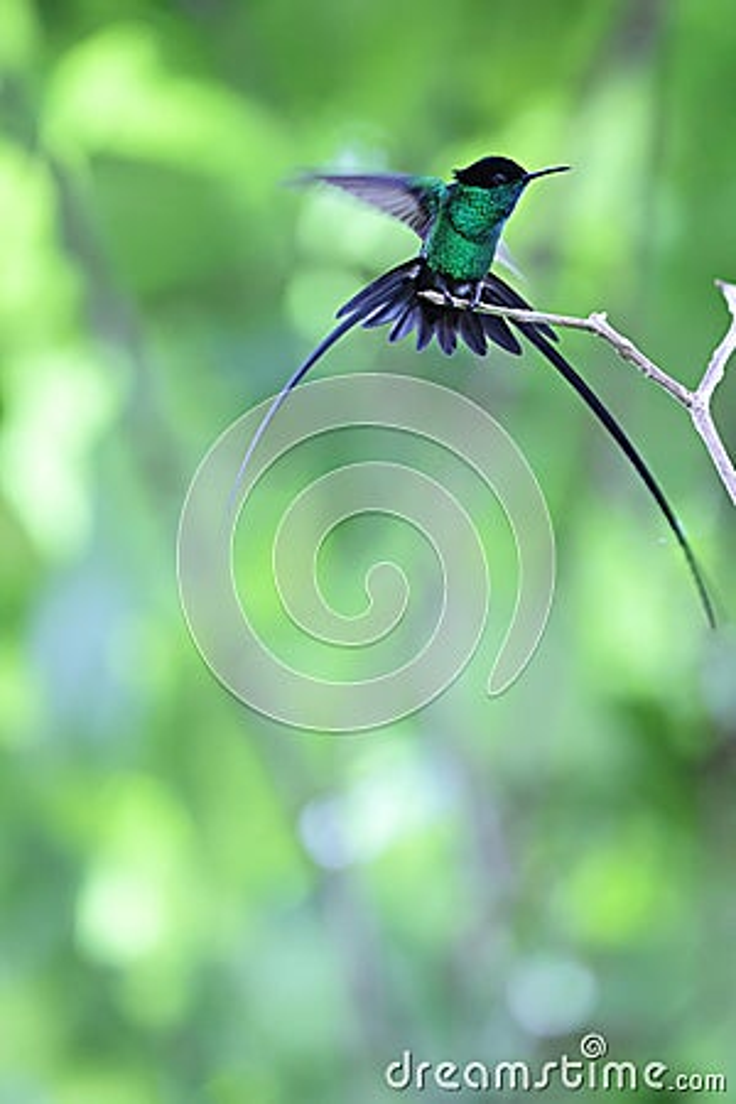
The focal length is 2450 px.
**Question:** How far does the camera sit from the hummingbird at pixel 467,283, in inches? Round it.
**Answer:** 34 inches

